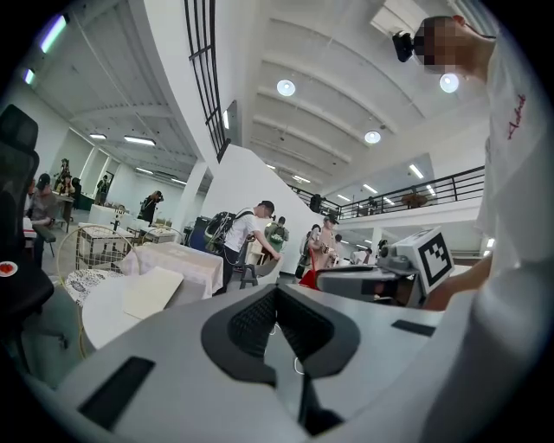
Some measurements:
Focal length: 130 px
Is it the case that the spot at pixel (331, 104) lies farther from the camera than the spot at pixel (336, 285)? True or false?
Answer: true
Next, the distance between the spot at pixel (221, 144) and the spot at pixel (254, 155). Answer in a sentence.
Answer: The direct distance between the spot at pixel (221, 144) and the spot at pixel (254, 155) works out to 116 cm.
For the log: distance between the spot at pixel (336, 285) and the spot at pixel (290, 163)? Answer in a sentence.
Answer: The actual distance between the spot at pixel (336, 285) and the spot at pixel (290, 163) is close to 787 cm.
